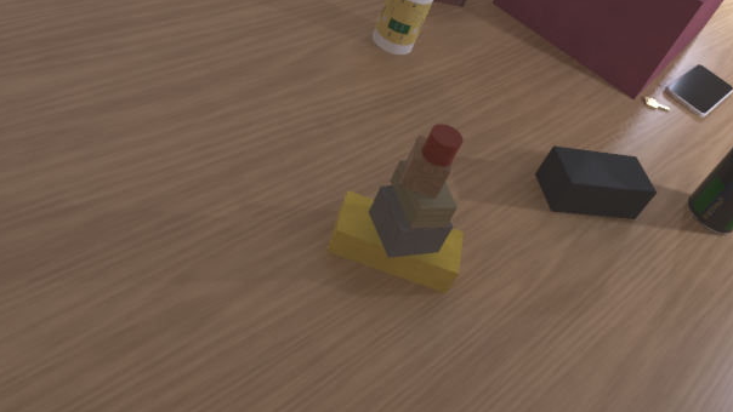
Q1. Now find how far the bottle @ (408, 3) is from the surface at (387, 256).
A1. 364mm.

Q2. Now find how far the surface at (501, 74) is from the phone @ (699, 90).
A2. 362mm.

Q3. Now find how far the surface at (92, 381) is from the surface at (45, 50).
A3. 374mm.

